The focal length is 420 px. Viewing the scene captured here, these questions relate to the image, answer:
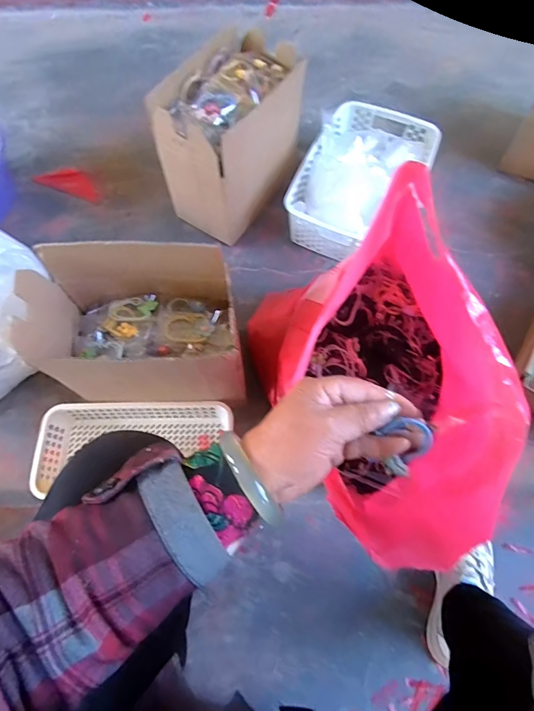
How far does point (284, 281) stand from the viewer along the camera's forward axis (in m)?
0.741

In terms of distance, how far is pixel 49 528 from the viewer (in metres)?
0.272

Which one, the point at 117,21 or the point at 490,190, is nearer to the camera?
the point at 490,190

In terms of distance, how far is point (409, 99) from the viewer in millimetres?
901

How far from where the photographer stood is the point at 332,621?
2.234ft

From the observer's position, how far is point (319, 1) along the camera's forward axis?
1.070 m

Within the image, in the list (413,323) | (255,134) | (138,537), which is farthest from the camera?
(255,134)

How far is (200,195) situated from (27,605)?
59.7cm

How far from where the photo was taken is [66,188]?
791 millimetres

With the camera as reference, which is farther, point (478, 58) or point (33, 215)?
point (478, 58)

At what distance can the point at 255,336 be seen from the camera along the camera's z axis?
0.650m

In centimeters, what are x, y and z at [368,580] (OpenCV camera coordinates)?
(17.0, 37.7, 70.0)

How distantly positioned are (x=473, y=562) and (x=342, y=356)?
41.4 cm

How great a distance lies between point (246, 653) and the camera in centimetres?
65.9

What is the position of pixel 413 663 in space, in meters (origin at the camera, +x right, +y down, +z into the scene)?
(0.228, 0.481, 0.652)

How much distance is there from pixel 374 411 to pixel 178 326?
34.1 cm

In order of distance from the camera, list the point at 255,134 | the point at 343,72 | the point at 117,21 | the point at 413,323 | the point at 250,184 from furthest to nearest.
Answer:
the point at 117,21
the point at 343,72
the point at 250,184
the point at 255,134
the point at 413,323

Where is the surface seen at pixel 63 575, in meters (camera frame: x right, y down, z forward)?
(-0.123, 0.133, 0.252)

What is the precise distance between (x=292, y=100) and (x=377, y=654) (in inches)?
34.73

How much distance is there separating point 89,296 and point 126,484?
37.1 centimetres

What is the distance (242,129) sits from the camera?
577 mm

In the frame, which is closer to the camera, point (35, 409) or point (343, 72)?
point (35, 409)

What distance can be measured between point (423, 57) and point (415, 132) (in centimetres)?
40.3
